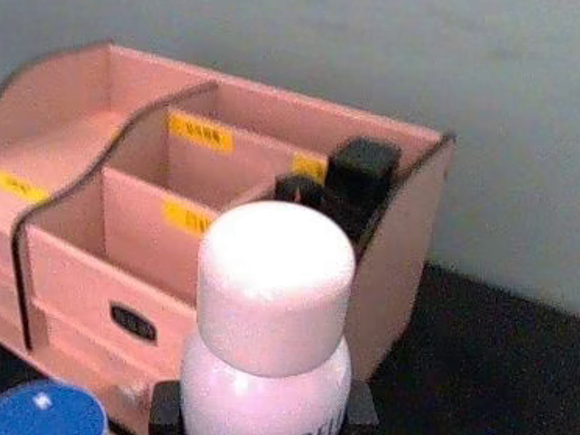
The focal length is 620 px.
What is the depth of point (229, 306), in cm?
12.2
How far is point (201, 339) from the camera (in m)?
0.138
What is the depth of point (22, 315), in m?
0.349
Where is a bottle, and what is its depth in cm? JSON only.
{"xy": [264, 374], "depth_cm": 12.8}
